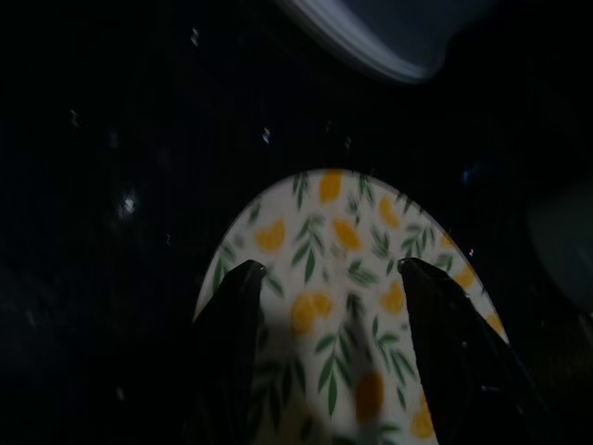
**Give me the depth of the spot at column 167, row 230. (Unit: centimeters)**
About 13.8 cm.

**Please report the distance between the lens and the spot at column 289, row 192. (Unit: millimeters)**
About 182 mm.

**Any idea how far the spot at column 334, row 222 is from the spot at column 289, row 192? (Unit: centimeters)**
About 2.7 cm.

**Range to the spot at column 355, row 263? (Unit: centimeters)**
About 18.4 cm.

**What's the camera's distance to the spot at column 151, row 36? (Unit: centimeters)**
About 17.2 cm.

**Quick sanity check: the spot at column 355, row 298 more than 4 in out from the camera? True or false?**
True.

